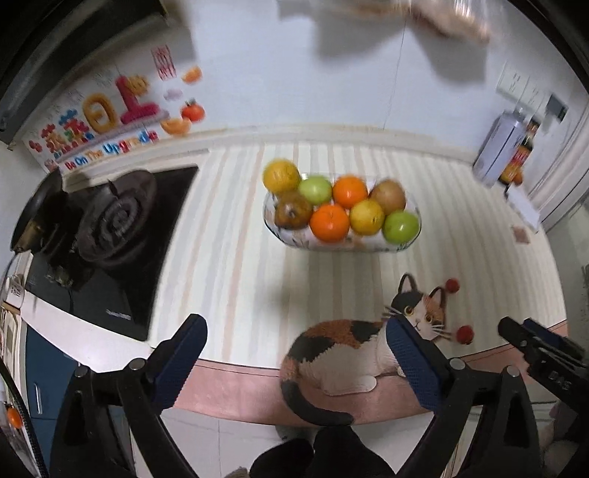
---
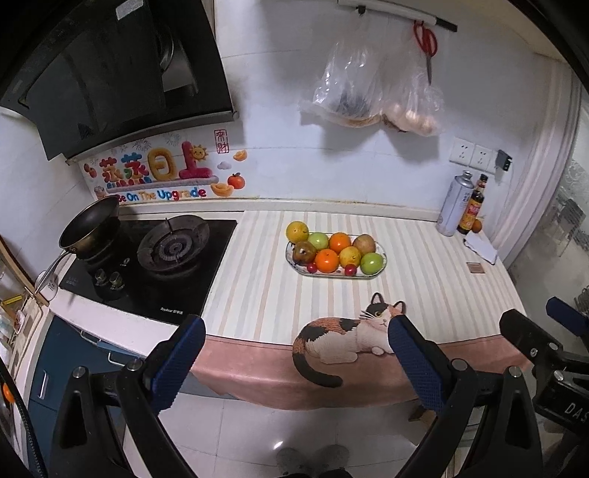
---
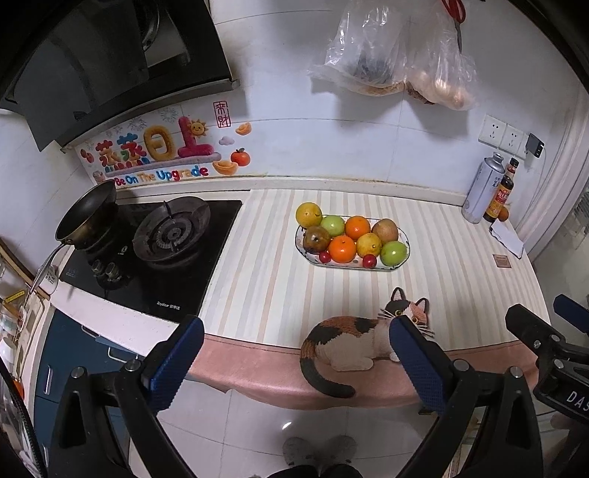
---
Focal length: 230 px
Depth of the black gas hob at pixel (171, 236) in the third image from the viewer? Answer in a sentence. It's about 58.6 cm away.
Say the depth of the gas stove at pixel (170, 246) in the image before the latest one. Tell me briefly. Approximately 65.2 cm.
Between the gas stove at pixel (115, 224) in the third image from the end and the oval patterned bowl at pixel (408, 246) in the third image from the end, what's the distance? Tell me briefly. Around 60.1 cm.
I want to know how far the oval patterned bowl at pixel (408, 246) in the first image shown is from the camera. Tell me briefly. Maybe 34.3 cm.
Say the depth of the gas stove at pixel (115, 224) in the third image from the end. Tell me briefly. Estimated at 40.5 cm.
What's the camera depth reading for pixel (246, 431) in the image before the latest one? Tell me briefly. Close to 82.2 cm.
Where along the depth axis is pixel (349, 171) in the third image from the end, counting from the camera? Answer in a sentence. Pixel (349, 171) in the third image from the end sits about 46.7 cm away.
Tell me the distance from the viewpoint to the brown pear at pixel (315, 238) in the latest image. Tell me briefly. Depth: 48.7 cm.
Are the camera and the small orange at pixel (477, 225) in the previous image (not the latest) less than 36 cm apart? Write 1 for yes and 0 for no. 0
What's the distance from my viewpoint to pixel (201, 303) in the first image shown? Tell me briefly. Somewhere near 33.6 cm.
